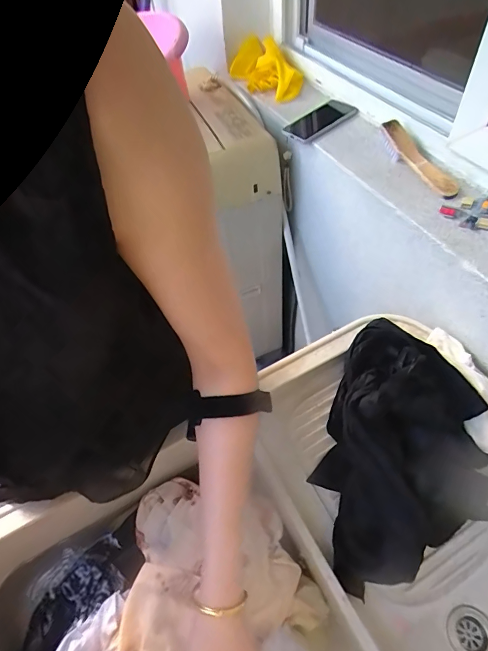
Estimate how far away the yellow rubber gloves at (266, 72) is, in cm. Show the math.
Edge pixels: (239, 47), (300, 92)
Real size across the view ≈ 18.6 cm
Apparent size = √((300 - 239)² + (92 - 47)²) = 76 px
Focal length ≈ 390 px
Distance from the camera = focal length · real size / apparent size = 390 · 18.6 / 76 = 95.4 cm
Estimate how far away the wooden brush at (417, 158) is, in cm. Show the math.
Edge pixels: (382, 123), (454, 197)
Real size across the view ≈ 18.2 cm
Apparent size = √((454 - 382)² + (197 - 123)²) = 103 px
Distance from the camera = focal length · real size / apparent size = 390 · 18.2 / 103 = 68.9 cm
